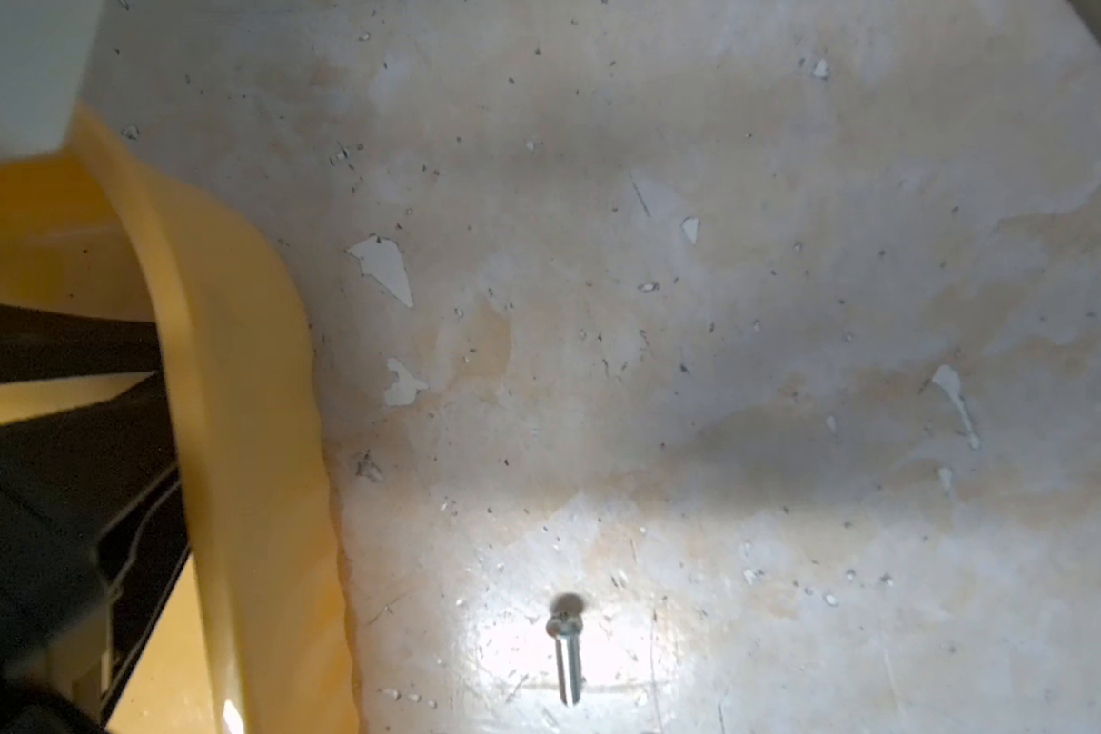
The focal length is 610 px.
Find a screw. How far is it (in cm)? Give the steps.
Pixel: (564, 628)
Opposite edges: (564, 610), (564, 703)
Span in pixels = 703 - 610 = 93 px
Real span ~ 2.4 cm
Depth = focal length * real span / span in pixels = 610 * 2.4 / 93 = 15.7 cm
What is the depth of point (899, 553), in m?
0.15
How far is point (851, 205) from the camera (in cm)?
14.2
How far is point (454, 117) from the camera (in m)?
0.15
